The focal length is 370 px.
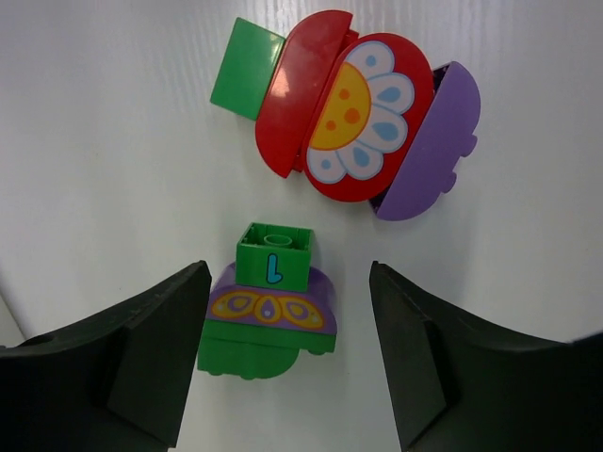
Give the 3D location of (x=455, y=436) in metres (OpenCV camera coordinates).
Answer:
(0.030, 0.042, 0.073)

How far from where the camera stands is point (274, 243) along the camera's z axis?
0.571 feet

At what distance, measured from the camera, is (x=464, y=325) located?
0.082 meters

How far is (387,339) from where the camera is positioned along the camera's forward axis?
121 millimetres

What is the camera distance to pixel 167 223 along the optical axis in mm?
188

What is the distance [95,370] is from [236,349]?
0.106 meters

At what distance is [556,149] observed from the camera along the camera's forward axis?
16.5cm

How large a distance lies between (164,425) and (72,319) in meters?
0.142

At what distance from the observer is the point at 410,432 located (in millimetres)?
98

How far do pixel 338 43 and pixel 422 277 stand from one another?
0.118m

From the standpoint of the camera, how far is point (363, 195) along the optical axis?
14.6cm

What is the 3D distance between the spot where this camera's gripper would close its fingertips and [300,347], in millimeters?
41

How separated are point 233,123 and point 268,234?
55 mm

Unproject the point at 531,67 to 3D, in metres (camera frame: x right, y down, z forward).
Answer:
(0.097, -0.068, 0.156)

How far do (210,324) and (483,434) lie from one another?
0.418ft

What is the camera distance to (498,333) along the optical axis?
76mm

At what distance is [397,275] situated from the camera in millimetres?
127

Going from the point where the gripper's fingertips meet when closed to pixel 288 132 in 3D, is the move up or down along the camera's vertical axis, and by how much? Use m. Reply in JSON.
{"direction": "up", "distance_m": 0.054}

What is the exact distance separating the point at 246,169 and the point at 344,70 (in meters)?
0.068

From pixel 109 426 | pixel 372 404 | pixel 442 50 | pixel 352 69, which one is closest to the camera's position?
pixel 109 426

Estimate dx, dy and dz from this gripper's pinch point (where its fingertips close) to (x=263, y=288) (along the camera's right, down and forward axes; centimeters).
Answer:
(-1.1, 0.9, 1.1)

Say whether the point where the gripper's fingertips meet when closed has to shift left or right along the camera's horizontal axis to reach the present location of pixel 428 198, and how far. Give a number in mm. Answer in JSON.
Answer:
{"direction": "right", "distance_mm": 55}

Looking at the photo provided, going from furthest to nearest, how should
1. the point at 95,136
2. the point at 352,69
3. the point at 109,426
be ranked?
the point at 95,136
the point at 352,69
the point at 109,426

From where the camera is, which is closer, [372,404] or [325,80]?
[325,80]

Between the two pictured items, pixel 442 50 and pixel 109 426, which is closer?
pixel 109 426

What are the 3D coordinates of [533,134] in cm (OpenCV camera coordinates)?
(10.3, -4.1, 16.4)

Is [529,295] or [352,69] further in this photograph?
[529,295]
